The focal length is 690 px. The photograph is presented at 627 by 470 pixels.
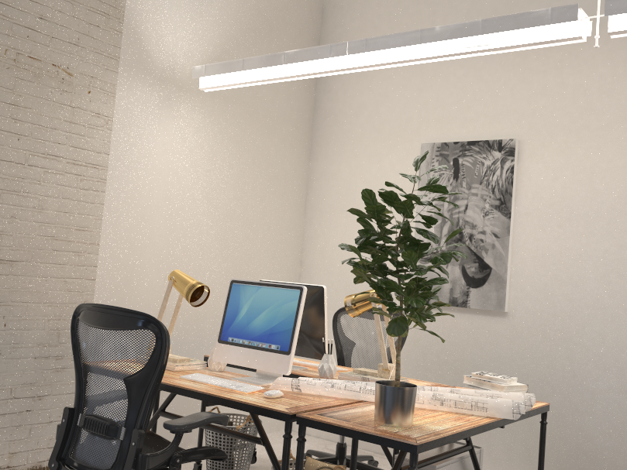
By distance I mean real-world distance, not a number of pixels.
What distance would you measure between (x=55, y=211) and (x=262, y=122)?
189 cm

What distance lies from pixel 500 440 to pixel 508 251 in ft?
4.16

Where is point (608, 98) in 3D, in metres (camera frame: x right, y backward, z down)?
(1.89, -4.37, -0.88)

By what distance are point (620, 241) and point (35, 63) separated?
11.9ft

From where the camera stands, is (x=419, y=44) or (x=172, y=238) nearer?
(x=419, y=44)

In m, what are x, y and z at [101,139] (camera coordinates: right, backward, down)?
(-1.29, -4.17, -0.58)

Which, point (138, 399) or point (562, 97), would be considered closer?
point (138, 399)

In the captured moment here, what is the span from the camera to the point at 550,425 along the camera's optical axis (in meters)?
4.40

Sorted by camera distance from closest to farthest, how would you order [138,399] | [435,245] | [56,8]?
1. [138,399]
2. [56,8]
3. [435,245]

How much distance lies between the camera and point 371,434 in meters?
2.45

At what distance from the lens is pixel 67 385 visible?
13.3ft

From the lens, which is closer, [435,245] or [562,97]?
[562,97]

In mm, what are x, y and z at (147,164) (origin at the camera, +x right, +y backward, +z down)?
(-1072, -4452, -456)

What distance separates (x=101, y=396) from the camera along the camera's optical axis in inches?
106

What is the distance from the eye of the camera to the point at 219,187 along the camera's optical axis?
497 centimetres

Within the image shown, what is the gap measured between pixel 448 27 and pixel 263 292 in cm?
155

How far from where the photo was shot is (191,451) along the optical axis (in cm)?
267

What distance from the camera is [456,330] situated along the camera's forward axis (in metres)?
4.85

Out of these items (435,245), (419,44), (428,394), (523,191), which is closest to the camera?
(428,394)

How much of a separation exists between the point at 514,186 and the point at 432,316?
2353 millimetres

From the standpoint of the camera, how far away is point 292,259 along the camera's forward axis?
5662mm

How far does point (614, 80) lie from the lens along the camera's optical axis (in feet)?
14.3

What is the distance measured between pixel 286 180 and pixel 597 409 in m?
2.83
